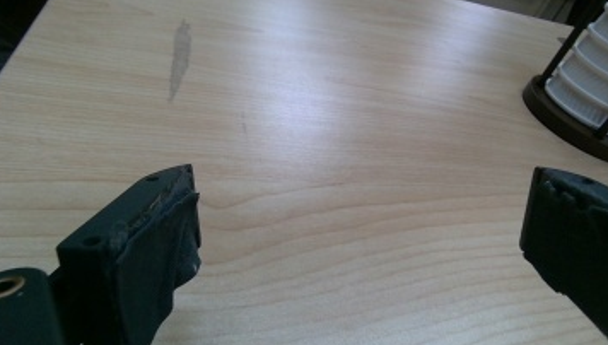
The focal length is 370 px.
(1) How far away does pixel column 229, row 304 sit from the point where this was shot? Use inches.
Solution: 4.7in
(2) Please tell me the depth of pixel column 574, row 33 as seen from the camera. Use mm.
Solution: 267mm
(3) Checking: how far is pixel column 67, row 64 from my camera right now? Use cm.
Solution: 18.9cm
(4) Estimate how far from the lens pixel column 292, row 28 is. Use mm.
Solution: 284mm
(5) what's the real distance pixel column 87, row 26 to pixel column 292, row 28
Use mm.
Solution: 135mm
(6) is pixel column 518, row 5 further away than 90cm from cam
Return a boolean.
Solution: true
